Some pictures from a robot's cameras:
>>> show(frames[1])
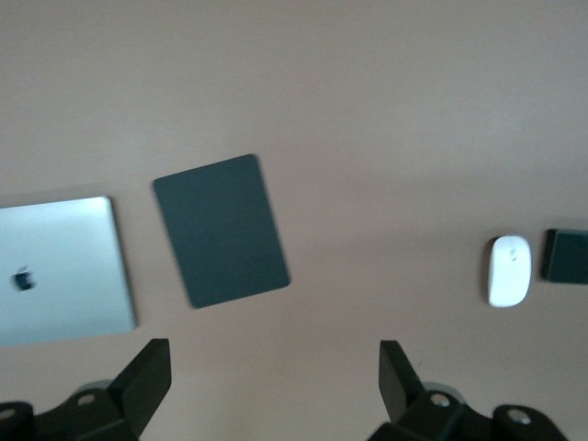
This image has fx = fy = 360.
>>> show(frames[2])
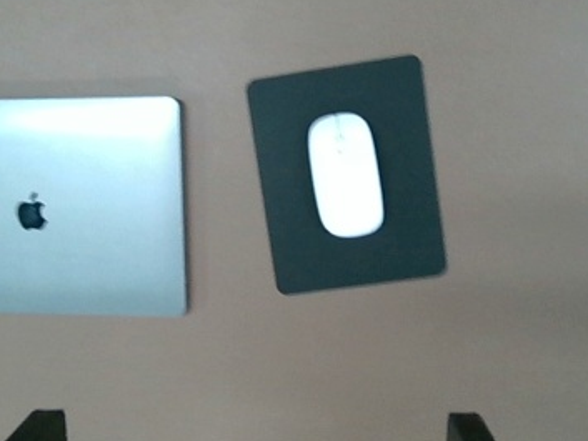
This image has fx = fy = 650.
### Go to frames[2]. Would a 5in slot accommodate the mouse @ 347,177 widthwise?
yes

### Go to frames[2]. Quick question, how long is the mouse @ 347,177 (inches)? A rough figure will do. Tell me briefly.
Probably 4in.

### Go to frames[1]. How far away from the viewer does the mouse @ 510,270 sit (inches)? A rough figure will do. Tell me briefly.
The mouse @ 510,270 sits about 21in away.

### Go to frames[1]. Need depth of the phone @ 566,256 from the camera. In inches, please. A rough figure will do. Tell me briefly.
Roughly 22in.

